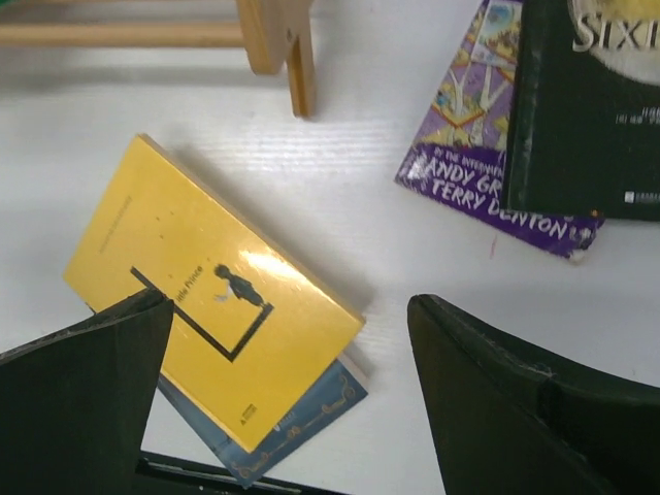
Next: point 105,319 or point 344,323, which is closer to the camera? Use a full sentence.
Between point 105,319 and point 344,323, the one more in the foreground is point 105,319.
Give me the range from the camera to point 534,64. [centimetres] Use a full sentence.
Along the camera's viewing axis, point 534,64 is 27.5 centimeters out.
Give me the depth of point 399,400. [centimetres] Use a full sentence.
The camera is separated from point 399,400 by 35.1 centimeters.
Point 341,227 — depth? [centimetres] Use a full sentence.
The distance between the camera and point 341,227 comes out to 34.4 centimeters.
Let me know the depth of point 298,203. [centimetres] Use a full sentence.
Point 298,203 lies at roughly 34.8 centimeters from the camera.
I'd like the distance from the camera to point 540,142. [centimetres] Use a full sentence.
The photo places point 540,142 at a depth of 27.6 centimeters.
